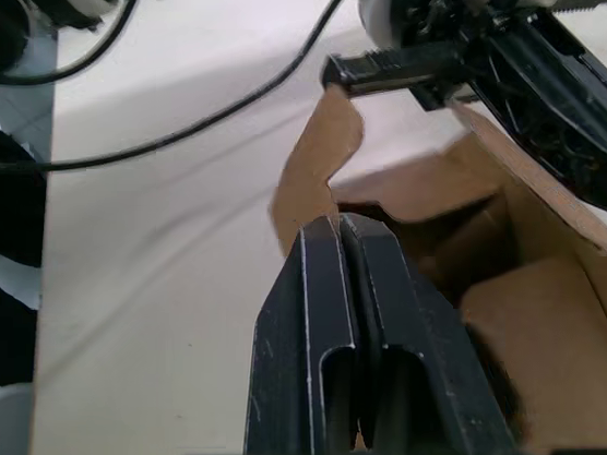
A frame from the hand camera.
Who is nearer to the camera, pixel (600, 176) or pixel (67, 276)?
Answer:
I'd say pixel (600, 176).
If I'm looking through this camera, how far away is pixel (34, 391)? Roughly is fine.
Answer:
201 mm, roughly.
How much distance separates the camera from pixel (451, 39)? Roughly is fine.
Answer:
Pixel (451, 39) sits about 154 mm away.
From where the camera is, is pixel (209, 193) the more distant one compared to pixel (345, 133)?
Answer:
yes
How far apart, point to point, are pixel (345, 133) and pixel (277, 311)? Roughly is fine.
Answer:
They're about 66 mm apart.
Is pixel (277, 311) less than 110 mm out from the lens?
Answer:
yes
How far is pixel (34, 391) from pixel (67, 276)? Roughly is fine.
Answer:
I'd say 64 mm.
